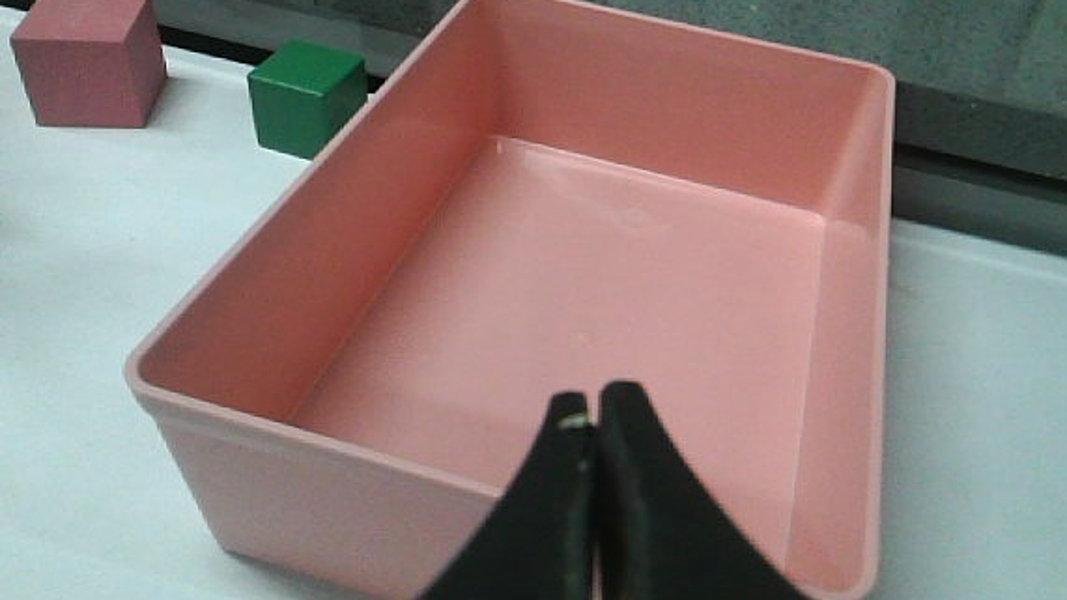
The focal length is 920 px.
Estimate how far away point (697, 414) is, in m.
0.426
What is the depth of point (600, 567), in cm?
9.5
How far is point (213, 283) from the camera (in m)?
0.327
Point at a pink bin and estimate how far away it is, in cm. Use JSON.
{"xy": [583, 195], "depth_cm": 54.6}
